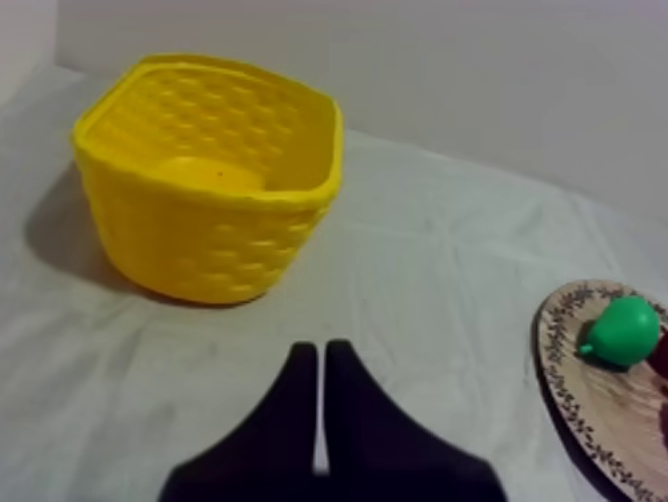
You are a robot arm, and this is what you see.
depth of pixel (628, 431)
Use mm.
390
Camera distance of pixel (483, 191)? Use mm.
676
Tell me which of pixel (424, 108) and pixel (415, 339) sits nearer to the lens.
pixel (415, 339)
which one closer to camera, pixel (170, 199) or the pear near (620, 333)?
pixel (170, 199)
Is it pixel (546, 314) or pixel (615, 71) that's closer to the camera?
pixel (546, 314)
